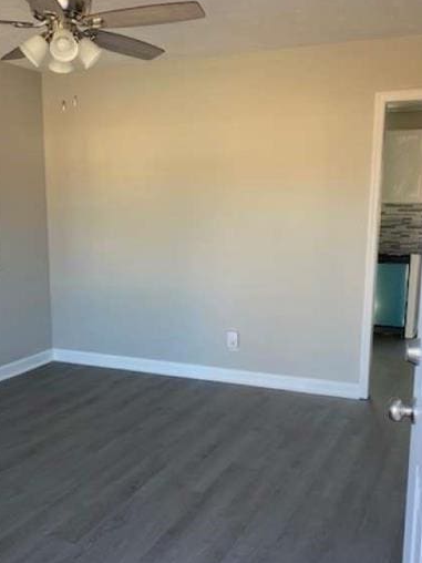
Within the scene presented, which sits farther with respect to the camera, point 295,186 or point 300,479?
point 295,186

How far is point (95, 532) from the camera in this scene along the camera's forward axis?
257cm

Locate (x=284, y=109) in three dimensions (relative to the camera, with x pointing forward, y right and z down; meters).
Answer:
(4.57, 0.53, -1.26)

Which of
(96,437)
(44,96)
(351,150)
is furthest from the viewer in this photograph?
(44,96)

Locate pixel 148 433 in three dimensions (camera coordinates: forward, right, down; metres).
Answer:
(3.77, -0.40, 0.98)

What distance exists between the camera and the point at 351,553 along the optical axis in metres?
2.47

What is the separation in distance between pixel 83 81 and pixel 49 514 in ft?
12.2

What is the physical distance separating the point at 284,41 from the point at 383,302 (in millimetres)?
3480

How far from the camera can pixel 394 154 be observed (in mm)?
6634

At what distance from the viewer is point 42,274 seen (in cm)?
539

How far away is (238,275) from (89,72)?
7.00ft

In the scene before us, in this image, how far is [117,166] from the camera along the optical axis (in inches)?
201

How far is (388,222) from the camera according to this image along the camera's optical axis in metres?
7.21

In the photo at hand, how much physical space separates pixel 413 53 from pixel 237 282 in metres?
2.00

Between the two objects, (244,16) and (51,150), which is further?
(51,150)

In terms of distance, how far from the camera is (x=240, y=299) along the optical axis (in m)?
4.84

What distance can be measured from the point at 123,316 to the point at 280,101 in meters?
2.18

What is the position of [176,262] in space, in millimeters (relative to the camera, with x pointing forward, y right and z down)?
(5006, -291, -158)

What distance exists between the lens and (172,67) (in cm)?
484

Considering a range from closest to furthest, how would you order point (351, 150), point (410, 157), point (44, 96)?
point (351, 150) → point (44, 96) → point (410, 157)

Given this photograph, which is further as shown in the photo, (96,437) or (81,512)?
(96,437)

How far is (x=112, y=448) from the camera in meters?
3.53

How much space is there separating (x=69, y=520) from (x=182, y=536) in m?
0.54
